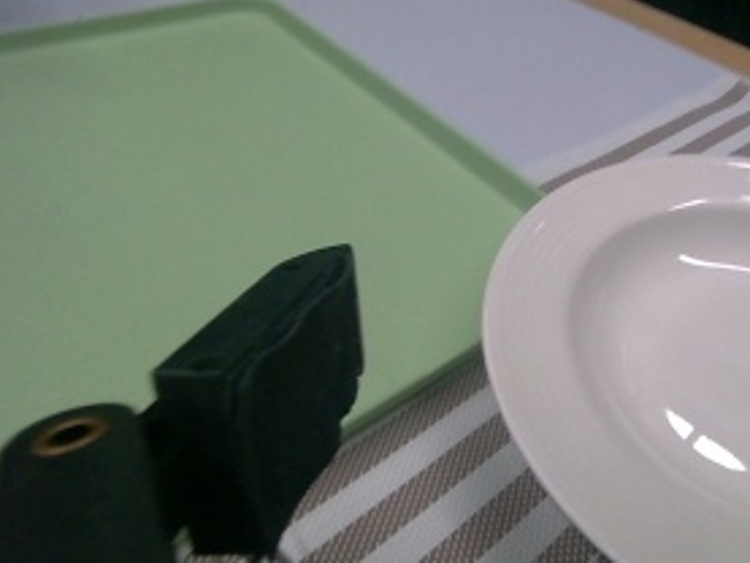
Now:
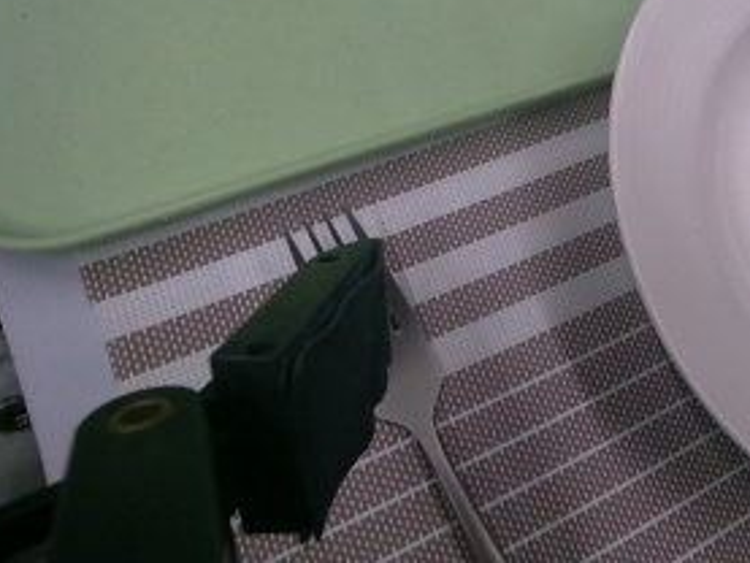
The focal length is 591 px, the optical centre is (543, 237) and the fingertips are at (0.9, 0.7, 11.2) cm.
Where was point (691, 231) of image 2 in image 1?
[591, 435]
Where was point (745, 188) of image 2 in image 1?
[632, 388]
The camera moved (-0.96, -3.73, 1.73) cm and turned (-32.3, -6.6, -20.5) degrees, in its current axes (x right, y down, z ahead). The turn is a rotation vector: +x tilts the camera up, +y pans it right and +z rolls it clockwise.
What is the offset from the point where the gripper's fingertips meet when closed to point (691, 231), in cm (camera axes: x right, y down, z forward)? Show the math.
Same point in image 1: (591, 435)
Lens distortion: small
Corrected for the turn = (591, 435) rotated by (32.3, 6.6, 20.5) degrees = (647, 116)
Parallax in y = 116 − 231 = -115 px
Pixels from centre = 116 − 237 = -121 px
Depth = (focal length × move down − pixels from centre × move ahead) ÷ parallax = (591 × (-3.73) − (-121) × 1.73) ÷ (-115) = (-2204.43 − (-209.33)) ÷ (-115) = -1995.1 ÷ (-115) = 17.3 cm
Right of the camera = (x − centre x) × depth ÷ focal length = (691 − 543) × 17.3 ÷ 591 = 4.3 cm
Down from the camera = (y − centre y) × depth ÷ focal length = (231 − 237) × 17.3 ÷ 591 = -0.2 cm
Offset = (right, down, depth) − fingertips = (4.3, -0.2, 17.3) − (0.9, 0.7, 11.2) = (3.4, -0.9, 6.1) cm
Would closing now pinch that exact spot? no
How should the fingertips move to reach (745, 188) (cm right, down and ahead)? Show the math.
Same point in image 1: (632, 388)
Lens distortion: small
Corrected for the turn = (632, 388) rotated by (32.3, 6.6, 20.5) degrees = (705, 88)
Parallax in y = 88 − 188 = -100 px
Pixels from centre = 88 − 237 = -149 px
Depth = (focal length × move down − pixels from centre × move ahead) ÷ parallax = (591 × (-3.73) − (-149) × 1.73) ÷ (-100) = (-2204.43 − (-257.77)) ÷ (-100) = -1946.66 ÷ (-100) = 19.5 cm
Right of the camera = (x − centre x) × depth ÷ focal length = (745 − 543) × 19.5 ÷ 591 = 6.7 cm
Down from the camera = (y − centre y) × depth ÷ focal length = (188 − 237) × 19.5 ÷ 591 = -1.6 cm
Offset = (right, down, depth) − fingertips = (6.7, -1.6, 19.5) − (0.9, 0.7, 11.2) = (5.8, -2.3, 8.3) cm
Would closing now pinch that exact spot? no
